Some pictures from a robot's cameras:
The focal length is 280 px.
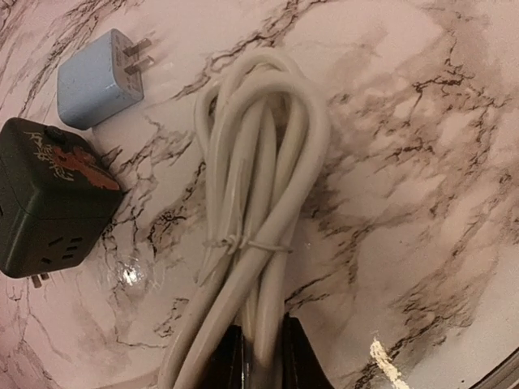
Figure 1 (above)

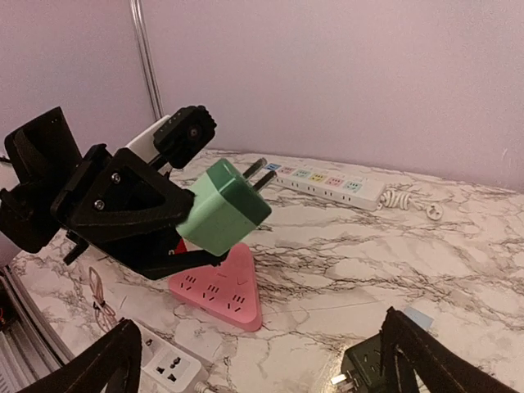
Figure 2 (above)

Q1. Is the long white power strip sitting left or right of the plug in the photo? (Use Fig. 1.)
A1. right

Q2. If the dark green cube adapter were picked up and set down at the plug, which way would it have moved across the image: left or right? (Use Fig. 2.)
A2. left

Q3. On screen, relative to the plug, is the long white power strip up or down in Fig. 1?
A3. down

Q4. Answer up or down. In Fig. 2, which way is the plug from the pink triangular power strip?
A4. up

